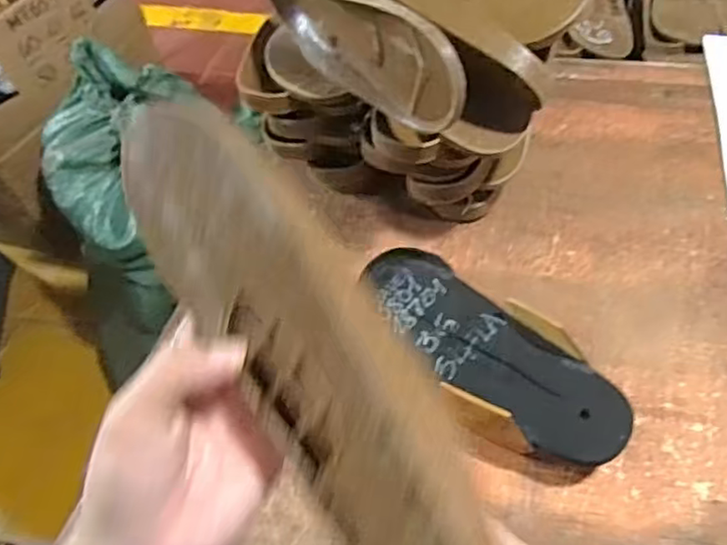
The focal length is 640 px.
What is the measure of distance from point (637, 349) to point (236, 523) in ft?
1.06

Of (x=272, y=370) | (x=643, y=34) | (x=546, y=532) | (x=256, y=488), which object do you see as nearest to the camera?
(x=272, y=370)

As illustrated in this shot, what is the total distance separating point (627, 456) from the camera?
0.42 meters

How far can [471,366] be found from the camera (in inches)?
17.82

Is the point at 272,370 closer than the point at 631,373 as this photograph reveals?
Yes

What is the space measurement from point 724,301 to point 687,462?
0.15 metres

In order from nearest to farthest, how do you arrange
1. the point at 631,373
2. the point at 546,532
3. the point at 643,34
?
1. the point at 546,532
2. the point at 631,373
3. the point at 643,34

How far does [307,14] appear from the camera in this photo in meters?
0.55

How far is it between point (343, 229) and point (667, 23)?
67.6 cm

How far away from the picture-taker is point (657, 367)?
0.46 meters

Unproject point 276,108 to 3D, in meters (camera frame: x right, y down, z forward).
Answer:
(-0.065, -0.133, 0.547)

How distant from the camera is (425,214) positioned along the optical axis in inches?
23.49

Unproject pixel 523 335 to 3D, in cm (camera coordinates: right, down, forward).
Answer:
(12.0, 4.6, 45.7)

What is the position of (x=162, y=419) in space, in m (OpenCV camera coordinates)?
(-0.077, 0.059, 0.273)

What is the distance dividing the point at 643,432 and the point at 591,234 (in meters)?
0.19

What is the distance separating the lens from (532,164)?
0.61 meters

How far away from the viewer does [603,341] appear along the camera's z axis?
478mm

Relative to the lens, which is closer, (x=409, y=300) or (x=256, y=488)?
(x=256, y=488)

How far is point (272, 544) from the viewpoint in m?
0.43

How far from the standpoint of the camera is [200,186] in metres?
0.26

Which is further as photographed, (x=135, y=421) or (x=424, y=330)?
(x=424, y=330)

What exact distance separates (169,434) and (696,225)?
468 mm

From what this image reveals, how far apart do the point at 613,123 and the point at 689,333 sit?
26.1 cm
